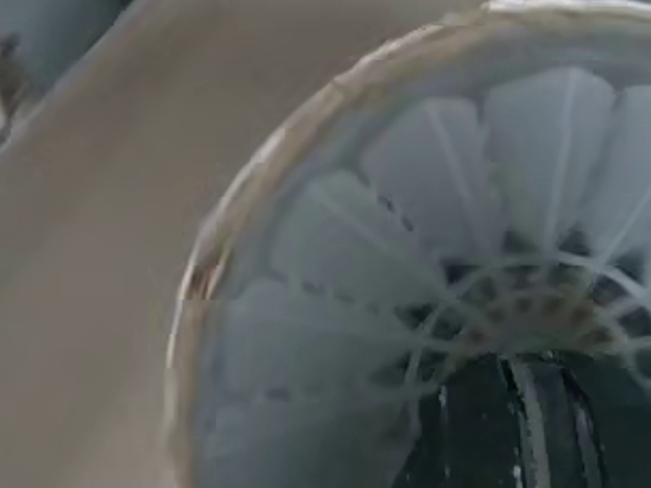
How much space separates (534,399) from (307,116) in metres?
0.03

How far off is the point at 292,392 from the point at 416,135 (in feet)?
0.10

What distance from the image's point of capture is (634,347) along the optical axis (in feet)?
0.31

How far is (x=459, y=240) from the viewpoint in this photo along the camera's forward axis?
9.4cm

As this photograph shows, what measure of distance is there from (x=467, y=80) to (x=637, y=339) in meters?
0.04

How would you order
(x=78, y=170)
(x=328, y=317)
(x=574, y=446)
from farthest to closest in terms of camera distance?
(x=78, y=170) > (x=328, y=317) > (x=574, y=446)

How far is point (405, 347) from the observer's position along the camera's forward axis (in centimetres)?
9.8

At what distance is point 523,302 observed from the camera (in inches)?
3.86

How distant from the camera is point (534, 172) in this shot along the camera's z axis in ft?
0.29

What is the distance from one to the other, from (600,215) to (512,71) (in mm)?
21

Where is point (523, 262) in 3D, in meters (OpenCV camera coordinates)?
(0.023, 0.002, 0.095)

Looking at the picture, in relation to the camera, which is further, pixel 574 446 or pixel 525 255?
pixel 525 255

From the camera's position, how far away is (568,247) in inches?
3.64

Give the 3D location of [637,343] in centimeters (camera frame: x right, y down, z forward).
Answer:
(3.7, 1.2, 9.5)

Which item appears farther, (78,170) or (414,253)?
(78,170)

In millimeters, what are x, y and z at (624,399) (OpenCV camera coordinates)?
(27, 14, 73)

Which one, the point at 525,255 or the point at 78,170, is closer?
the point at 525,255

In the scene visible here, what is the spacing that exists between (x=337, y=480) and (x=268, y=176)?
0.117 ft

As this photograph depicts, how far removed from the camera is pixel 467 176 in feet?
0.29

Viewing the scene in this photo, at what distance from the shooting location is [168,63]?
0.24m

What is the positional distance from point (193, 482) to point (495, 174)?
0.141 feet

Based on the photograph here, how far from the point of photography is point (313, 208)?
81 millimetres

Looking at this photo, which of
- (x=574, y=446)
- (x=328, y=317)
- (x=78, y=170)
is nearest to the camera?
(x=574, y=446)
